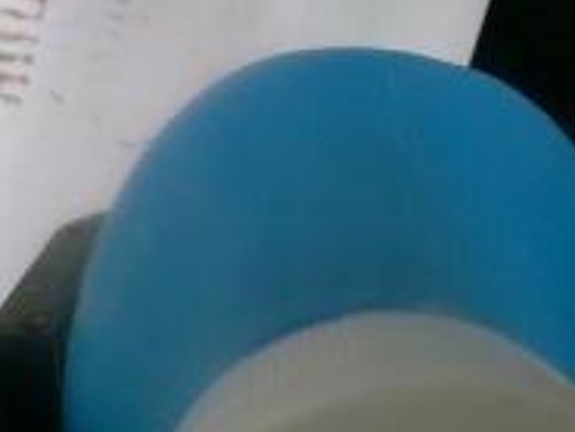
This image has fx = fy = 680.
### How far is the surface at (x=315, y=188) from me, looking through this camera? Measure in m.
0.081

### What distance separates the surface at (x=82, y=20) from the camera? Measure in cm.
35.2

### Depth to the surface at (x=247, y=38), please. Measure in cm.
35.6

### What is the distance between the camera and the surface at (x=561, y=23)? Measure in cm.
45.2

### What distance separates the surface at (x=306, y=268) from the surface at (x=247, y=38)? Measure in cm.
29.7

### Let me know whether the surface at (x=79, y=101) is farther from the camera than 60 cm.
nope

